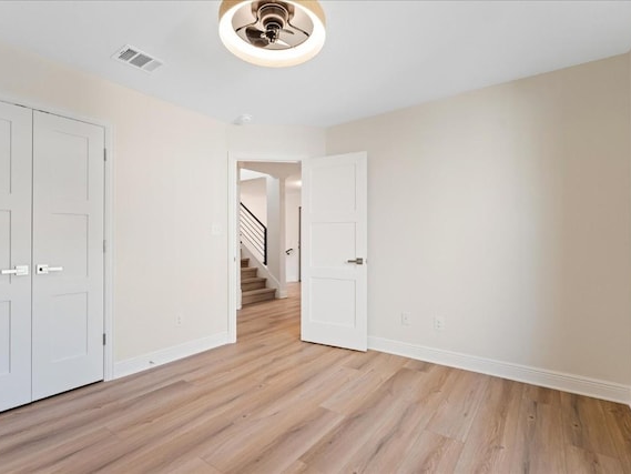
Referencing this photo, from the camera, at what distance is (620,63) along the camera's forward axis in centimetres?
252

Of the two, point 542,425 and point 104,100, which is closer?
point 542,425

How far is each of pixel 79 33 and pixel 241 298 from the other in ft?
14.7

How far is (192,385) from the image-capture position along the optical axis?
2692 mm

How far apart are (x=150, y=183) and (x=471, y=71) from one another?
2998mm

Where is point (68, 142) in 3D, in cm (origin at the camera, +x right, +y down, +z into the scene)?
(-198, -75, 255)

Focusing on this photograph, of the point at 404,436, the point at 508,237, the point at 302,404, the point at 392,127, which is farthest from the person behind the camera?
the point at 392,127

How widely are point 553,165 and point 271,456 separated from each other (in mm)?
2970

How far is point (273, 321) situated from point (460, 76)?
148 inches

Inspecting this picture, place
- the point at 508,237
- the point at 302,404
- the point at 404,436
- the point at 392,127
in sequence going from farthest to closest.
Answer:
the point at 392,127 → the point at 508,237 → the point at 302,404 → the point at 404,436

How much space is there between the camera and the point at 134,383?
2722mm

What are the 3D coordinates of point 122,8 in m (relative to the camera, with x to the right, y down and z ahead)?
(-1.14, -1.35, 1.90)

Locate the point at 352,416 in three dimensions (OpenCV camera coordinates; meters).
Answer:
(0.25, 1.23, 2.25)

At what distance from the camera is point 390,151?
140 inches

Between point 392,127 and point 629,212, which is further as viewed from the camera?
point 392,127

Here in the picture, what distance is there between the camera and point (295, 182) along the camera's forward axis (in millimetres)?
8378

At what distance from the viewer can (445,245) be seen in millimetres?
3229

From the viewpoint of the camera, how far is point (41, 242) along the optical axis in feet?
7.90

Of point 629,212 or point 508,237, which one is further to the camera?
point 508,237

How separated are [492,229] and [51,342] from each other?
12.3 ft

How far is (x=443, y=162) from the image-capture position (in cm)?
325

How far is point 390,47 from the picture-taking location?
232 centimetres

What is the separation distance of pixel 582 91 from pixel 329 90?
2.00 meters
